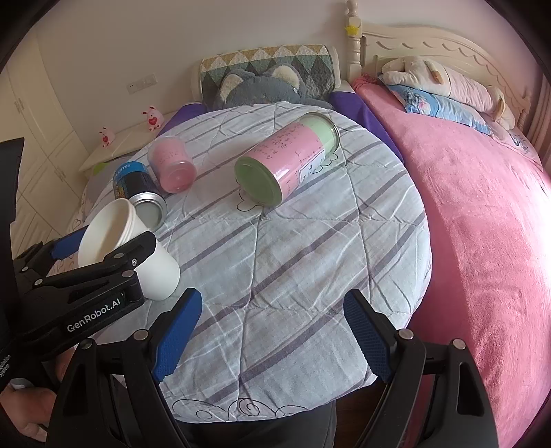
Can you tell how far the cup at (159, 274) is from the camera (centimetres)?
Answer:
16.9
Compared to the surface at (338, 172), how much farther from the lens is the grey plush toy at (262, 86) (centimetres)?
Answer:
48.6
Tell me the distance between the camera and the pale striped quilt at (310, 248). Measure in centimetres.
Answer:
20.3
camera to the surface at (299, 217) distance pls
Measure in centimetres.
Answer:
22.6
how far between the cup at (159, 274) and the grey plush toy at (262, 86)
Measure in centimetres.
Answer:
88.7
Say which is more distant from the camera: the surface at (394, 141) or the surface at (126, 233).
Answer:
surface at (394, 141)
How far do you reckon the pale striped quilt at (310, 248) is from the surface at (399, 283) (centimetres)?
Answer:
9.4
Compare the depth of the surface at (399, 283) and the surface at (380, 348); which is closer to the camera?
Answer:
surface at (380, 348)
